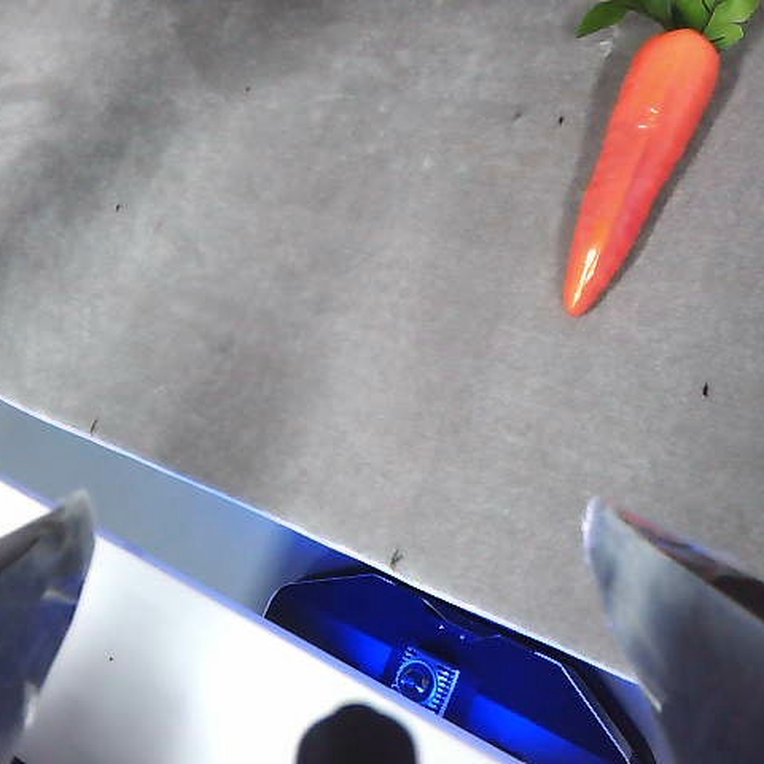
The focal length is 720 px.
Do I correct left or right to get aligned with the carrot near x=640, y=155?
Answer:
right
